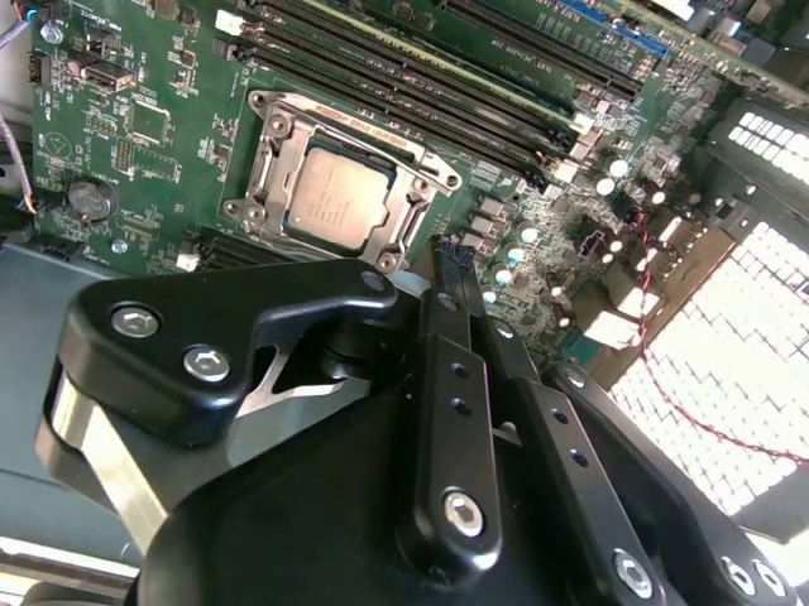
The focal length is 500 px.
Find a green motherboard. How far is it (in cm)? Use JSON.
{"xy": [563, 110], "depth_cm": 20.8}
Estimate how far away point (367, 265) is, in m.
0.12
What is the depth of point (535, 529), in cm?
7.5
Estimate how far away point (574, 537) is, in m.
0.07
